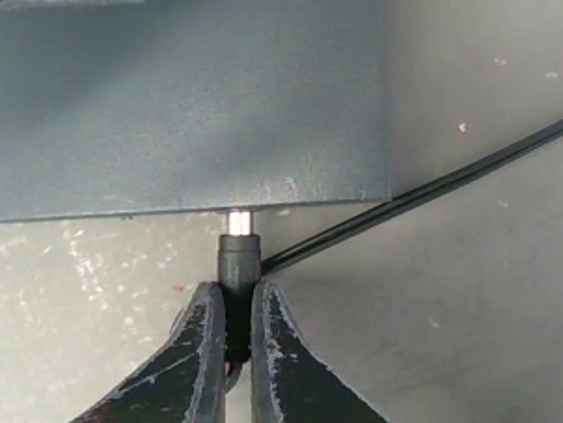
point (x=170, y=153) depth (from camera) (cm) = 13.4
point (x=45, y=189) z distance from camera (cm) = 13.7
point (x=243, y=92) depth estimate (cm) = 13.3
